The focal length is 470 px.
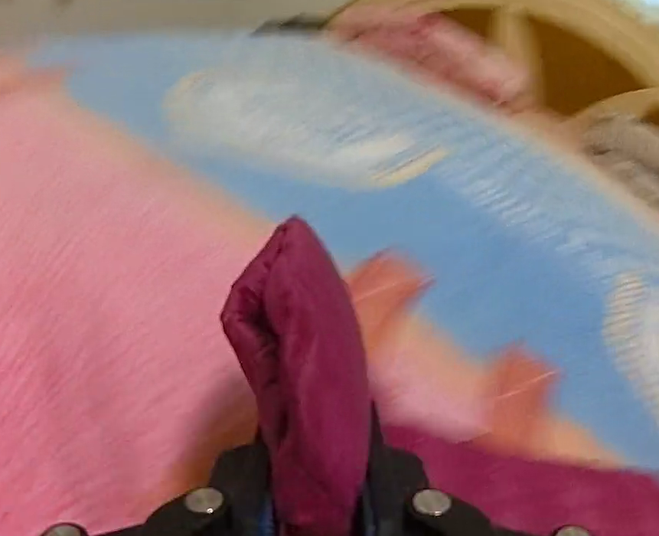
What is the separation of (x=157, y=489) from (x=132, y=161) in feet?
0.924

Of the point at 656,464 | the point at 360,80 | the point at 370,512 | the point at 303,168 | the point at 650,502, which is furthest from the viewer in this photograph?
the point at 360,80

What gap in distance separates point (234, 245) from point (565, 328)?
0.960 feet

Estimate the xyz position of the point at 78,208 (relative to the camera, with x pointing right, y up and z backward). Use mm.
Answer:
(-173, 43, -290)

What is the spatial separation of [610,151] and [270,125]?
3.915 feet

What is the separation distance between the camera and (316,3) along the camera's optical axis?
1.812m

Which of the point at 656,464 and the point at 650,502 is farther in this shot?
the point at 656,464

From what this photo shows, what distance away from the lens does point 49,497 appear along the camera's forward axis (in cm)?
14.3

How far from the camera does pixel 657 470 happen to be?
0.269 m

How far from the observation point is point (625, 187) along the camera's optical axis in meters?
1.149

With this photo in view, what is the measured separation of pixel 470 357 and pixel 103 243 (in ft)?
0.827

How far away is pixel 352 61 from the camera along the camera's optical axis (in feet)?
3.337

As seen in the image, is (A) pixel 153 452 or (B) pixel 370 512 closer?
(B) pixel 370 512

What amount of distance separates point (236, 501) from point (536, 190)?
2.379ft

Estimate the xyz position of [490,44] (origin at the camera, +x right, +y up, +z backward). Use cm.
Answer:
(59.9, 83.8, -153.2)

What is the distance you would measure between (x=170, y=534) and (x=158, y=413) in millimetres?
146

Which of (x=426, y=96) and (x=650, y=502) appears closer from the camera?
(x=650, y=502)

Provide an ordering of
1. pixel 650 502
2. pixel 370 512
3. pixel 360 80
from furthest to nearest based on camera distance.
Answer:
pixel 360 80 > pixel 650 502 > pixel 370 512

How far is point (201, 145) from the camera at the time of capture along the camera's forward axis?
425 mm

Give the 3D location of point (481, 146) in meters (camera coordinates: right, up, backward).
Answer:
(0.262, 0.211, -0.764)

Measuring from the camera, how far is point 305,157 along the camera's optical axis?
0.474 m

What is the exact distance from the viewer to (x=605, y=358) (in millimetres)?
368

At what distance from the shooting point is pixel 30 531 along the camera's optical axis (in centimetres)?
12.8
